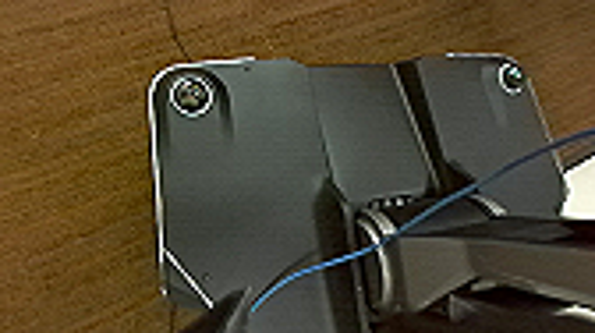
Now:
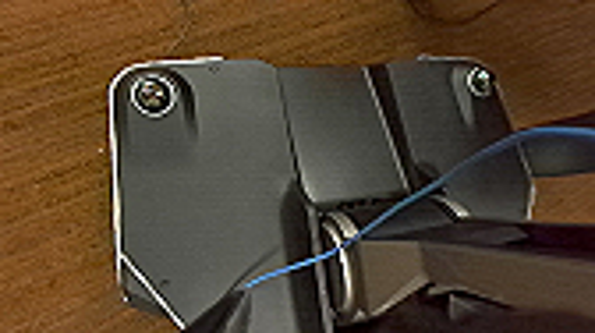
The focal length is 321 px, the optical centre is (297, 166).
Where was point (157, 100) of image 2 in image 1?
[195, 100]
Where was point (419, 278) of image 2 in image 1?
[464, 274]
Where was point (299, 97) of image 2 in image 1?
[329, 95]
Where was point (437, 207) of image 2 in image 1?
[472, 204]
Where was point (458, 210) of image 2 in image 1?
[494, 207]
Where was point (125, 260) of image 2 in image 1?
[168, 254]
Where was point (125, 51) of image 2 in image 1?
[154, 51]
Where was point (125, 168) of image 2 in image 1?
[166, 168]
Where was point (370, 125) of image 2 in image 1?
[399, 123]
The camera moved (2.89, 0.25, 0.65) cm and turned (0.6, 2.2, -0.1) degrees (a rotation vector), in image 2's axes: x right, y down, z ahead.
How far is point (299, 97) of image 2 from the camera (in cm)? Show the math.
Match in image 1: (329, 95)
Lens distortion: small
Corrected for the turn = (329, 95) rotated by (-0.6, -2.2, 0.1) degrees = (317, 99)
Disparity in x = 317 - 299 = 18 px
Pixels from centre = 317 - 297 = 20 px
Depth = (focal length * move right - pixels from centre * move ahead) / disparity = (321 * 2.89 - 20 * 0.65) / 18 = (927.69 - 13) / 18 = 914.69 / 18 = 50.8 cm
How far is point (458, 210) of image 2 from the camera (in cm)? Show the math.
Match in image 1: (494, 207)
Lens distortion: small
Corrected for the turn = (494, 207) rotated by (-0.6, -2.2, 0.1) degrees = (478, 210)
Disparity in x = 478 - 458 = 20 px
Pixels from centre = 478 - 297 = 181 px
Depth = (focal length * move right - pixels from centre * move ahead) / disparity = (321 * 2.89 - 181 * 0.65) / 20 = (927.69 - 117.65) / 20 = 810.04 / 20 = 40.5 cm
